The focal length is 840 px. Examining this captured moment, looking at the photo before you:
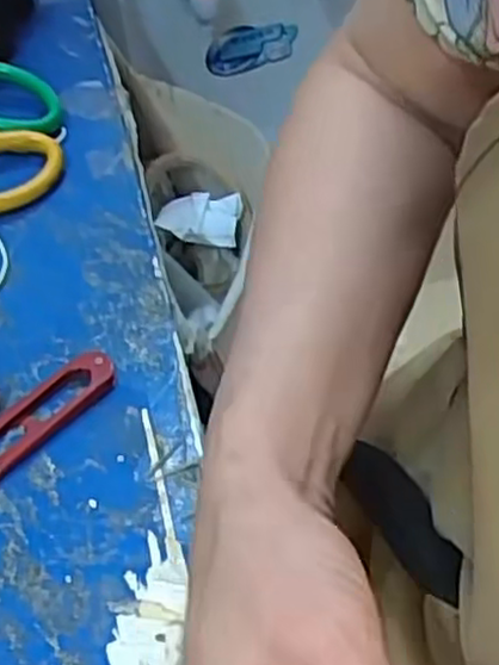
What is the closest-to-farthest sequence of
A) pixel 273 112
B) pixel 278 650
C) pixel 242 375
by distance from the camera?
pixel 278 650 < pixel 242 375 < pixel 273 112

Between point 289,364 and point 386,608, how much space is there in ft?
0.456

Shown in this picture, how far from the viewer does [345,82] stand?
351 mm

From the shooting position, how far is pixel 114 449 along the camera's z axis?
0.349m

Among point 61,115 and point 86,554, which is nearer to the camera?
point 86,554

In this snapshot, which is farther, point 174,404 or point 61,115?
point 61,115

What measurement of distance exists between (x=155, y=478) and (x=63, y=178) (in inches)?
7.36

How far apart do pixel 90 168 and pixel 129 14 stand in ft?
0.981

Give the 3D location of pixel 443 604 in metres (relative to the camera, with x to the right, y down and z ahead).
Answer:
(0.077, 0.109, 0.327)

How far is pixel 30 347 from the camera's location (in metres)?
0.383

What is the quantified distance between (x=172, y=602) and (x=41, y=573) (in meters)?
0.053

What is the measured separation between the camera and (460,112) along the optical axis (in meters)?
0.333

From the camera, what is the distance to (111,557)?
321 millimetres

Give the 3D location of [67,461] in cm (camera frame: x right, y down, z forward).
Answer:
(-7.6, 5.4, 34.7)

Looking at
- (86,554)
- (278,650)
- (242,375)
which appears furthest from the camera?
(86,554)

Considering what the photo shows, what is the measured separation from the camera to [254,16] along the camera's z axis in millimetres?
741

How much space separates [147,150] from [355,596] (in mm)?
446

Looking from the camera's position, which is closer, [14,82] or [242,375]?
[242,375]

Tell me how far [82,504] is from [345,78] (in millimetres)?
204

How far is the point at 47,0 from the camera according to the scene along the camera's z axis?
1.805 feet

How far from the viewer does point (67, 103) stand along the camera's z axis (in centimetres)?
48.3

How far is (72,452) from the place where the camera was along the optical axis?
35.0 cm

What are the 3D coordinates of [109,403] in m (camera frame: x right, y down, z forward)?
(-0.061, 0.031, 0.362)
